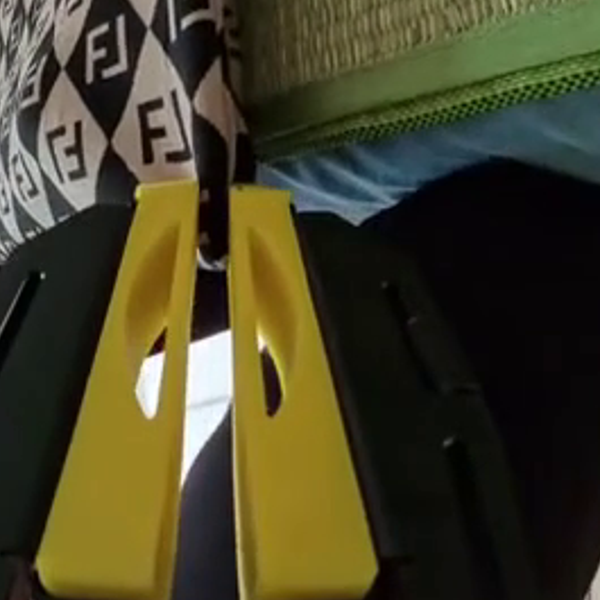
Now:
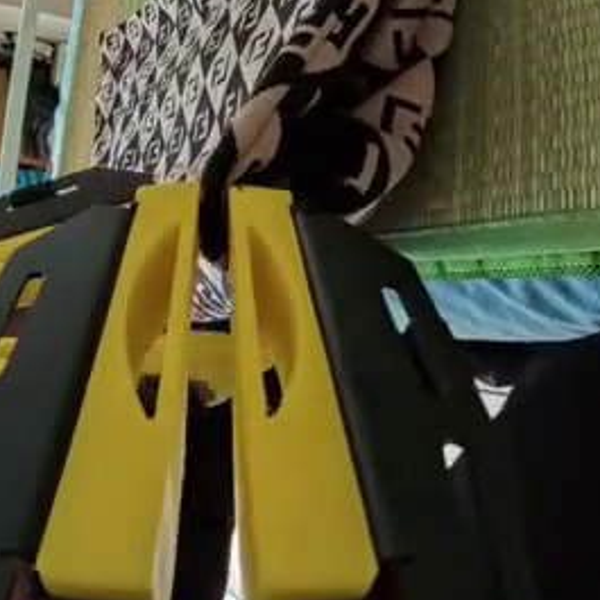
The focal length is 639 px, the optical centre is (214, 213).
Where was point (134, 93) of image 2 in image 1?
out of view
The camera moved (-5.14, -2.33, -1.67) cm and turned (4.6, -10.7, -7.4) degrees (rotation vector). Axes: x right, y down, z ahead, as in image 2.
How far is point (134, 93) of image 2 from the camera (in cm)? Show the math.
Same point in image 1: out of view, so can't triangulate
Estimated depth ≈ 72.7 cm
